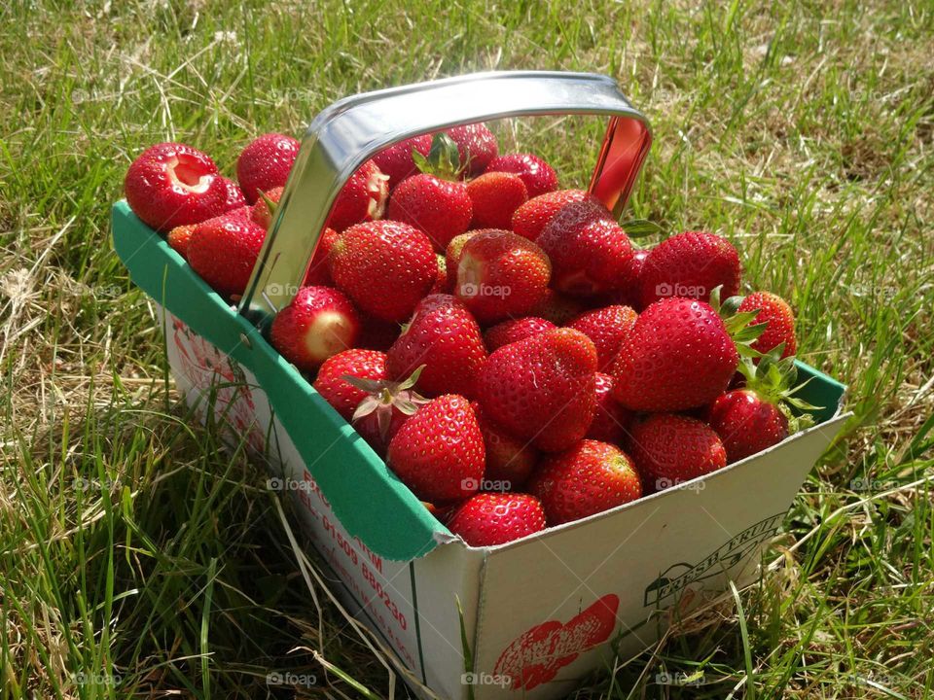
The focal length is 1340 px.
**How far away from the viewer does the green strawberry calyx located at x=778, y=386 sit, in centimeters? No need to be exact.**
42 cm.

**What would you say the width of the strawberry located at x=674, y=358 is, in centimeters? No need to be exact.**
3 cm.

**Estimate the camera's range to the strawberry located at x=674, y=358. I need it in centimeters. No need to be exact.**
40 cm.

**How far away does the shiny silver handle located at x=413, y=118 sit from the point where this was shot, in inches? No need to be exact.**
16 in.

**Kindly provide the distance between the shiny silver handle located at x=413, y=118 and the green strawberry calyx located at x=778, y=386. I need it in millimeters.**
142 mm.

